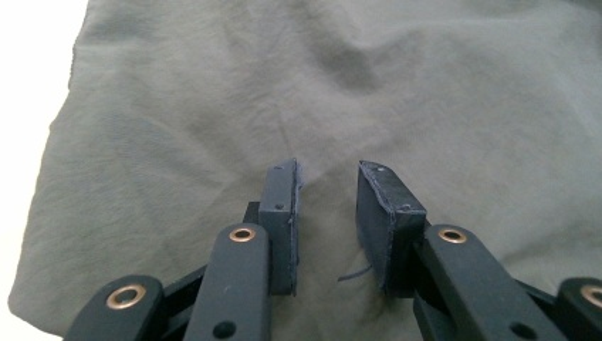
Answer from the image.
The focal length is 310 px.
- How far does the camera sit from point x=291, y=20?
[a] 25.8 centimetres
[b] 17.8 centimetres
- b
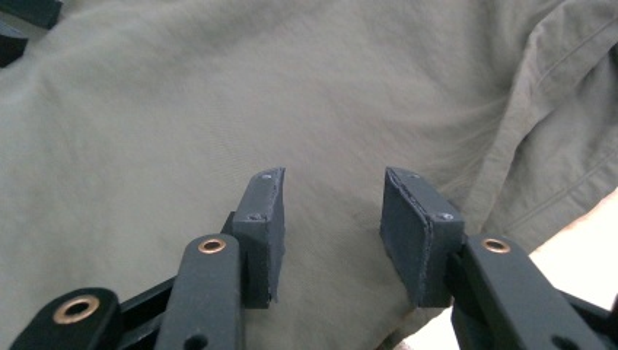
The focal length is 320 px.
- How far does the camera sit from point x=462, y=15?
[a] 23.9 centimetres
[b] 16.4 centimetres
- b
